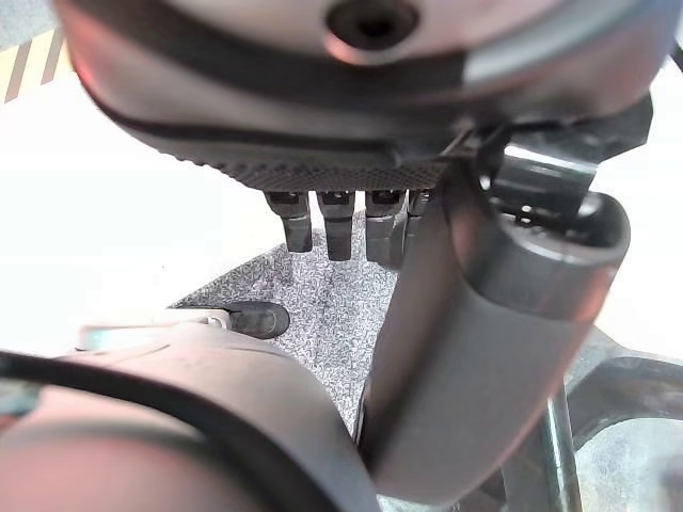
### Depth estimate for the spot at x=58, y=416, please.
6.6 centimetres

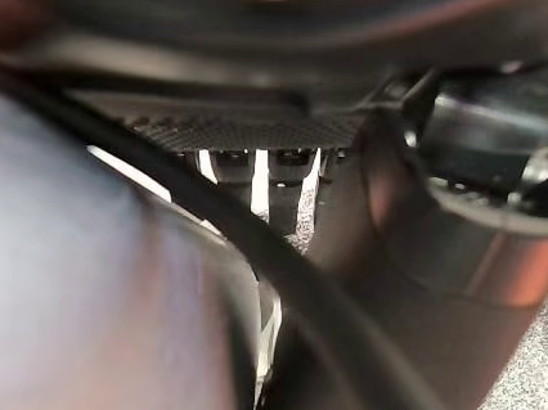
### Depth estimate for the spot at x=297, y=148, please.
8.7 centimetres

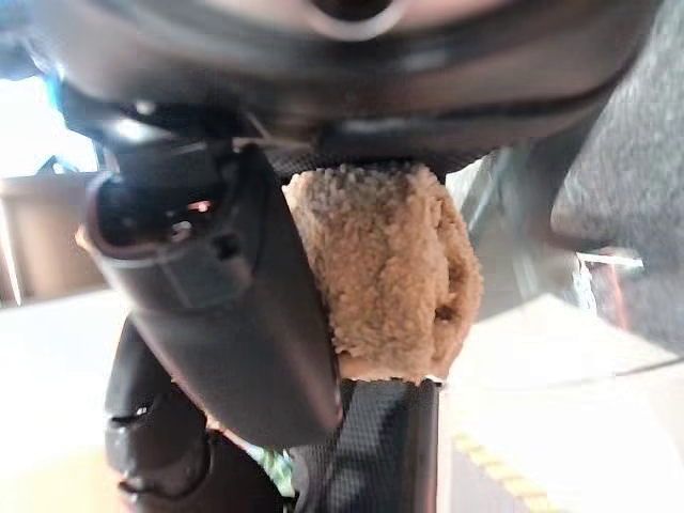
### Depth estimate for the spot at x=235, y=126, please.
5.6 centimetres

